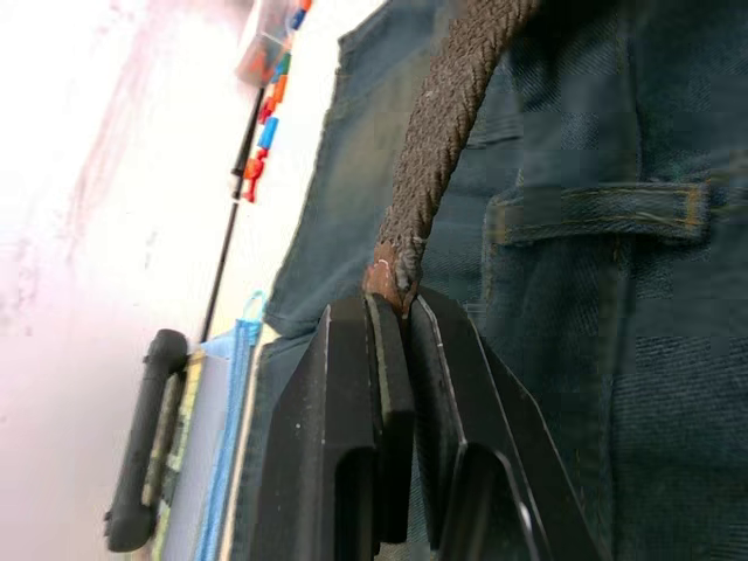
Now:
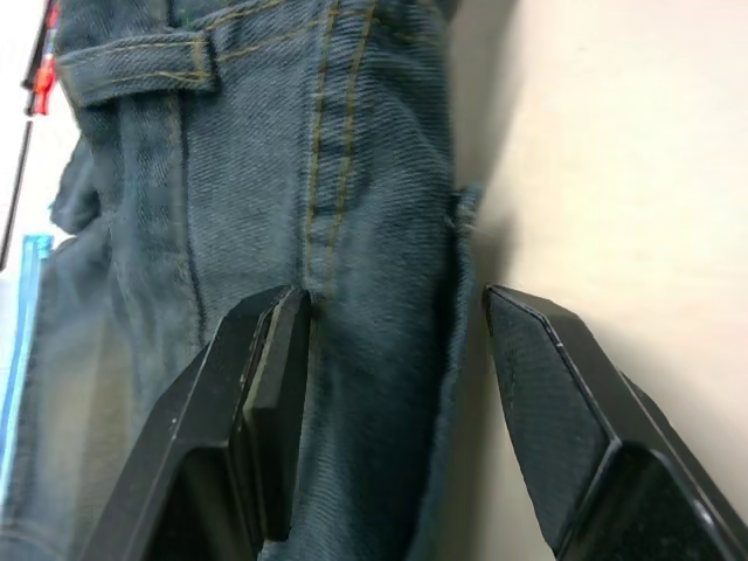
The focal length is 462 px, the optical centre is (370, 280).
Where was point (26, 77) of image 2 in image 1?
[240, 154]
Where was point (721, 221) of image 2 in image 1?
out of view
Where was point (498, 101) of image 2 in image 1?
out of view
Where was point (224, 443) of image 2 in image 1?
on the gripper
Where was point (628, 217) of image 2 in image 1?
out of view
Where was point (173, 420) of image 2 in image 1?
on the gripper
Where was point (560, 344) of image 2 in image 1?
on the gripper
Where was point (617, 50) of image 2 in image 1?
out of view
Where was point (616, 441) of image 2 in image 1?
on the gripper
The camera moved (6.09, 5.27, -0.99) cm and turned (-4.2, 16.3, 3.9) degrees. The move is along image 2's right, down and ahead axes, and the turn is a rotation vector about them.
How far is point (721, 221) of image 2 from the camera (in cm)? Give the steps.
Match in image 1: out of view, so can't triangulate
Depth by eye ≈ 7.5 cm
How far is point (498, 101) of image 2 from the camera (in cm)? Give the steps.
Match in image 1: out of view, so can't triangulate
Depth by eye ≈ 10.8 cm
